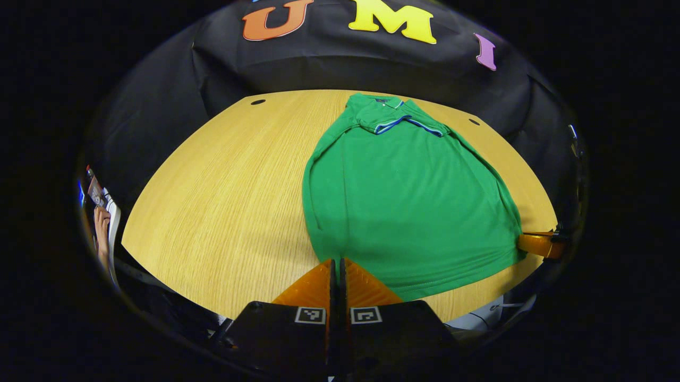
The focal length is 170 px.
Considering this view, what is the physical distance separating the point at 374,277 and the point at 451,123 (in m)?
0.518

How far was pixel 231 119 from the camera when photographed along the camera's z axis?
1.181ft

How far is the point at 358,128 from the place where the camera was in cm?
29.4

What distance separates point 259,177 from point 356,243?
0.159 m

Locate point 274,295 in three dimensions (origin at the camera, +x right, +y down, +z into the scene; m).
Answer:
(-0.058, 0.105, 0.120)

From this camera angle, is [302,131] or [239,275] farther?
[302,131]

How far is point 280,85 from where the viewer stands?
518 millimetres

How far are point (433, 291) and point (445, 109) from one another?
70.7cm

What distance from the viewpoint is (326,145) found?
0.826 feet

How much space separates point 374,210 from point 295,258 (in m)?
0.099

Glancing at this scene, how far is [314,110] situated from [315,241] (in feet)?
1.179

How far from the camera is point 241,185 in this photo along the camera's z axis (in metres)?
0.203

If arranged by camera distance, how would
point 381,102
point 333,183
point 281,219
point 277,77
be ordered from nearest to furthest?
point 281,219
point 333,183
point 381,102
point 277,77

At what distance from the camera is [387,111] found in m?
0.348

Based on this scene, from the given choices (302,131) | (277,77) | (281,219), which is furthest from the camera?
(277,77)

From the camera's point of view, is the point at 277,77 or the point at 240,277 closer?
the point at 240,277

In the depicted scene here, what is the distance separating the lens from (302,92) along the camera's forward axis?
51.2cm

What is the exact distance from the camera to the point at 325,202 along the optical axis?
0.617 feet

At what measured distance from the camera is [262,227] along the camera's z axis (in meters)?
0.166

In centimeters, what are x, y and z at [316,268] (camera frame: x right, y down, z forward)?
(-1.8, 6.8, 12.4)

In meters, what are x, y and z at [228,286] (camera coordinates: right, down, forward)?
(-0.111, 0.105, 0.118)

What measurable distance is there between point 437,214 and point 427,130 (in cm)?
23.7

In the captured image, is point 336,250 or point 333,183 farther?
point 333,183
